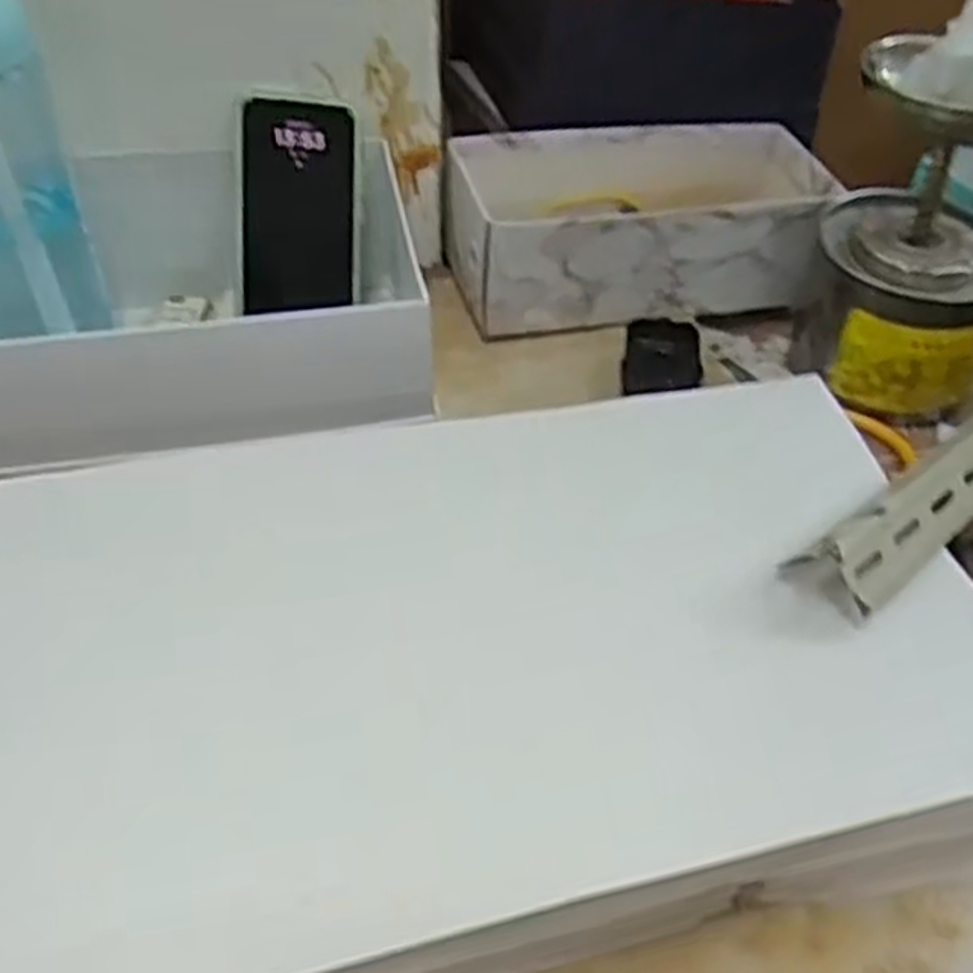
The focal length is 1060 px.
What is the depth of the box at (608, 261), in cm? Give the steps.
Endpoints: (445, 221), (844, 191)
Actual span ≈ 29.6 cm
Apparent span = √((844 − 445)² + (221 − 191)²) = 400 px
Distance from the camera = focal length × actual span / apparent span = 1060 × 29.6 / 400 = 78.4 cm
